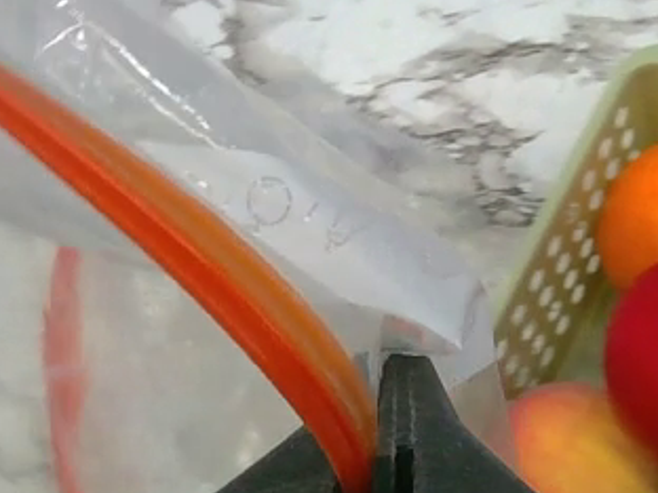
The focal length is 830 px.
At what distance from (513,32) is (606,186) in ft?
0.477

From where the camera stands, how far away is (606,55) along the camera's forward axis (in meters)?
0.405

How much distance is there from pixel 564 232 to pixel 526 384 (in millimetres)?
63

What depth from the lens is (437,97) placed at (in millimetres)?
435

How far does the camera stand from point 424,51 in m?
0.452

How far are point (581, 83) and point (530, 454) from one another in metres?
0.212

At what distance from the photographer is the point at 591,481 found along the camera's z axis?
10.09 inches

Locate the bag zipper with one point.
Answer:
(169,239)

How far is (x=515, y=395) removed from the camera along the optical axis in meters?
0.316

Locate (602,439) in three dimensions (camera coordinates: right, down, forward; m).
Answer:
(0.089, 0.063, 0.262)

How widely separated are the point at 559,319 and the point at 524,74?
5.87 inches

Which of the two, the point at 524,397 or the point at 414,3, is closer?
the point at 524,397

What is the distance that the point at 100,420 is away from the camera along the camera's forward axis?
40.6cm

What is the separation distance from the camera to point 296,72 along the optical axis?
1.584ft

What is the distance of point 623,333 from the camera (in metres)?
0.246

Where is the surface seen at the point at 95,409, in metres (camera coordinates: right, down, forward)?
(-0.110, 0.078, 0.409)
